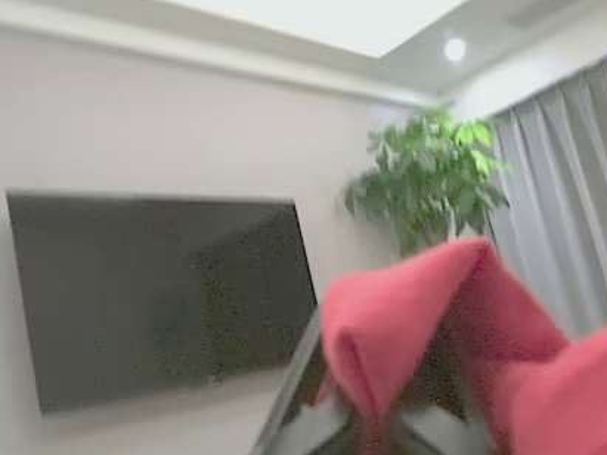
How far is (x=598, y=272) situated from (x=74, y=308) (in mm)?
2611

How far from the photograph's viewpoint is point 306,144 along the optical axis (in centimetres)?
350.0

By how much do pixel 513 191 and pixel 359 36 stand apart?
131.6cm

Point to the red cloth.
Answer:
(601, 433)

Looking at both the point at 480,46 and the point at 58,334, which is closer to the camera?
the point at 58,334

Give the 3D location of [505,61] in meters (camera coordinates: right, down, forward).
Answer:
(1.132, -0.928, 4.011)

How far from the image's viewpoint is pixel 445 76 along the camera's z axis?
4.166 meters

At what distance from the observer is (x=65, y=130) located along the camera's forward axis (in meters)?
2.701

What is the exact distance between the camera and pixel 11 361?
229.9cm

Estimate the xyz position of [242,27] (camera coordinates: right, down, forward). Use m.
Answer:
(-0.270, -0.915, 3.405)

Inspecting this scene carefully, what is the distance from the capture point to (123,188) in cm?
276.5

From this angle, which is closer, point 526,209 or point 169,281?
point 169,281

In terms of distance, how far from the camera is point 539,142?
3940 millimetres

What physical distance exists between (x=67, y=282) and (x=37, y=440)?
49.6 cm

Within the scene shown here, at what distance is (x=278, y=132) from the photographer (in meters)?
3.408

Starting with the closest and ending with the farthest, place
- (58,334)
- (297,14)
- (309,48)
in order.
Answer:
(58,334), (297,14), (309,48)

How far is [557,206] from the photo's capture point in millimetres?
3851

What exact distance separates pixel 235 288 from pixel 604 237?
2011 mm
